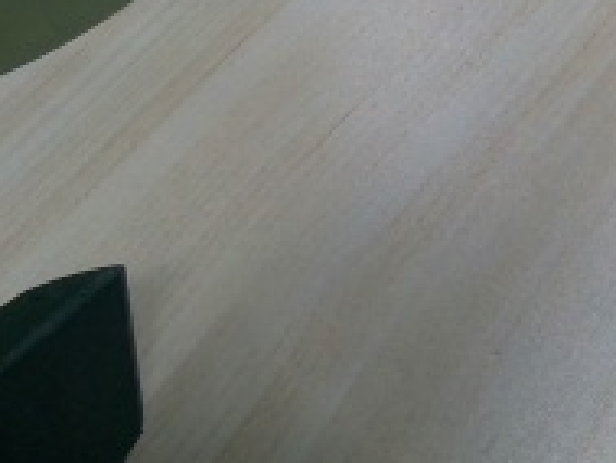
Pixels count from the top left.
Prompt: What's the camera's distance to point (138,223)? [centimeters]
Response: Around 11.7 centimetres.

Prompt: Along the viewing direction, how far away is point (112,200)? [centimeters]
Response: Around 12.0 centimetres.

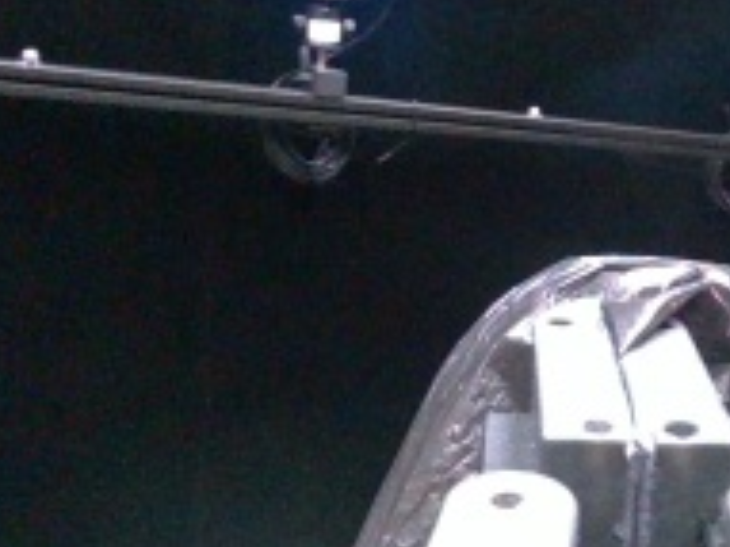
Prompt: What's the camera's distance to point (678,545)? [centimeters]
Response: Around 7.6 centimetres.

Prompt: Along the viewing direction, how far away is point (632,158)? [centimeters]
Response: Around 142.0 centimetres.

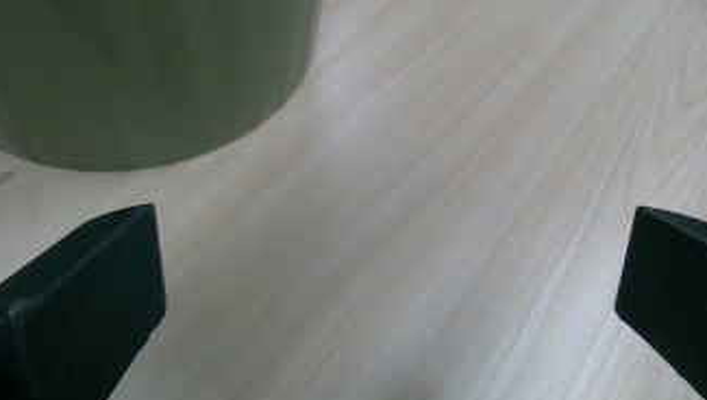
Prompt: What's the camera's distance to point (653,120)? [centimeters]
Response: Around 22.8 centimetres.

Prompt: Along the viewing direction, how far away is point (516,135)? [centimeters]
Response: Around 21.3 centimetres.

